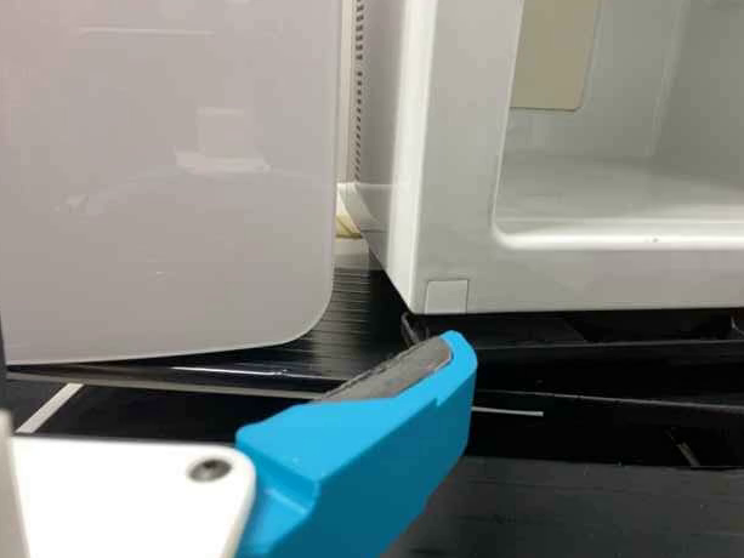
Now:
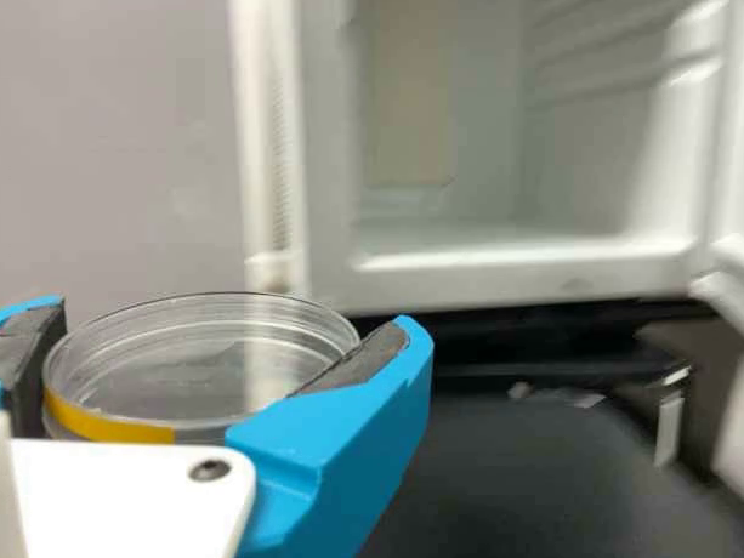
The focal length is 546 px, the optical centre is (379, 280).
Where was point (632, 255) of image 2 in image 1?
out of view
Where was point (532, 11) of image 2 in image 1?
out of view
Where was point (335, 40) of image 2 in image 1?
out of view
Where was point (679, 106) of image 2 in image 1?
out of view
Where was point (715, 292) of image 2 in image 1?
out of view
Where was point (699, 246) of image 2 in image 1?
out of view
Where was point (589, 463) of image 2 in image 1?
out of view
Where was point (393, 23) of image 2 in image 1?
out of view
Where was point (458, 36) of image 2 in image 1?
out of view
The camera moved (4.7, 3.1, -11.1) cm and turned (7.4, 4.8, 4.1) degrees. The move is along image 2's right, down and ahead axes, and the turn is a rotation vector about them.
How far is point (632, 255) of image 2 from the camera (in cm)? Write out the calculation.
Match in image 1: out of view, so can't triangulate
Depth ≈ 40.8 cm
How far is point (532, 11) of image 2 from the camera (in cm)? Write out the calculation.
Match in image 1: out of view, so can't triangulate
Depth ≈ 61.8 cm
